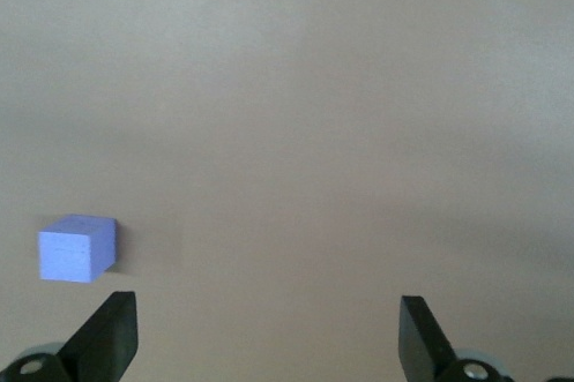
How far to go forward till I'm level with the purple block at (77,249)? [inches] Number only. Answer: 13.1
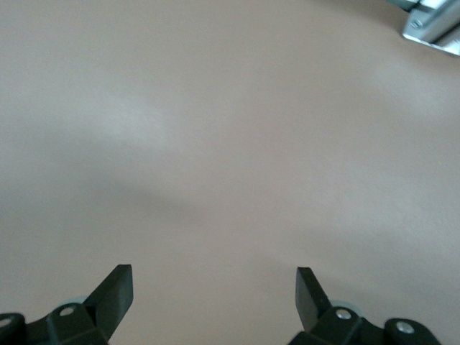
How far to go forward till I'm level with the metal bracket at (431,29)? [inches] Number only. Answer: 9.0
